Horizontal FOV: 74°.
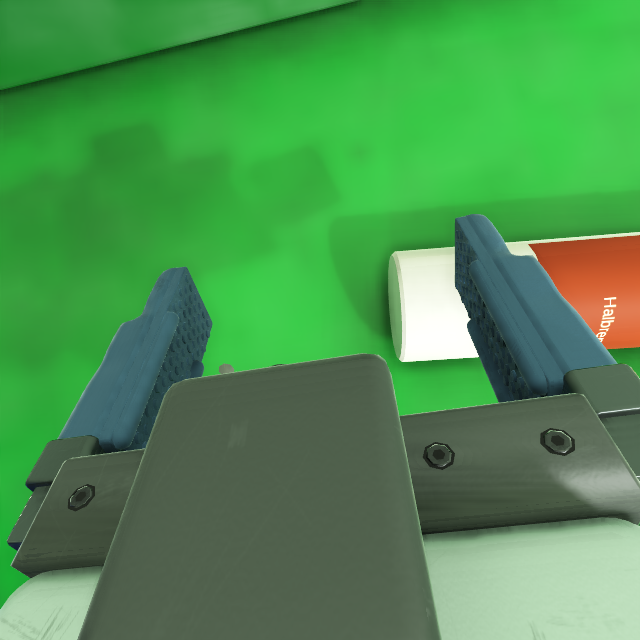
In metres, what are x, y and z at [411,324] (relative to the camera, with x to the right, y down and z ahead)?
(0.040, 0.002, 0.184)

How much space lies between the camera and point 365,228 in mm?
245

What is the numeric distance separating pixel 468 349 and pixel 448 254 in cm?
4.4

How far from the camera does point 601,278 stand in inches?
7.00

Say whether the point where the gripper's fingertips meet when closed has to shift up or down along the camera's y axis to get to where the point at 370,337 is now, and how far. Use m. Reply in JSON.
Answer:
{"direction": "down", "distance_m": 0.026}

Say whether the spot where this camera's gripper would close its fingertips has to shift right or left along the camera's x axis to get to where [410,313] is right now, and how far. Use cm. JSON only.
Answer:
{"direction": "right", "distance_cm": 3.8}

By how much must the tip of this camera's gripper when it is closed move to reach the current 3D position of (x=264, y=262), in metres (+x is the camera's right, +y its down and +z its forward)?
(-0.033, -0.017, 0.088)

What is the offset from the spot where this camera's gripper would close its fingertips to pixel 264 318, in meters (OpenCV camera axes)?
(-0.033, 0.016, 0.083)

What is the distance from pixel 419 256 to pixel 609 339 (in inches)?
3.56

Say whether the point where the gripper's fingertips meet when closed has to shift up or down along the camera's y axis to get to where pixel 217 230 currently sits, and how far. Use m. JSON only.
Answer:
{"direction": "up", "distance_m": 0.036}

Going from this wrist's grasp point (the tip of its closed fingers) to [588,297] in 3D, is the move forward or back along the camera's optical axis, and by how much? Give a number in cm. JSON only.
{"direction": "forward", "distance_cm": 2.0}

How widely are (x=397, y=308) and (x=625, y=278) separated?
94mm

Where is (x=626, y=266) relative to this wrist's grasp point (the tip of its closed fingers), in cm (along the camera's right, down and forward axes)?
(12.7, -0.6, 2.1)

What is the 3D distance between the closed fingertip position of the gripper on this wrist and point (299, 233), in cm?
9.7

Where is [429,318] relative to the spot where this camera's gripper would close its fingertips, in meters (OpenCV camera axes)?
(0.046, 0.016, 0.025)

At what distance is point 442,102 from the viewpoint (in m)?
0.254

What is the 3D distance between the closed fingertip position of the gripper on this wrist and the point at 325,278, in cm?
8.5

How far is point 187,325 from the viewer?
14.5cm

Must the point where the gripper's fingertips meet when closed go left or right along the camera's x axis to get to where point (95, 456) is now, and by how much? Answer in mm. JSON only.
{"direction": "left", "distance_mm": 44}

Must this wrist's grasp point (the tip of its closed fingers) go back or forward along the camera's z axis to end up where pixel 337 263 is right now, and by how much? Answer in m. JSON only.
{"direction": "forward", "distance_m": 0.086}
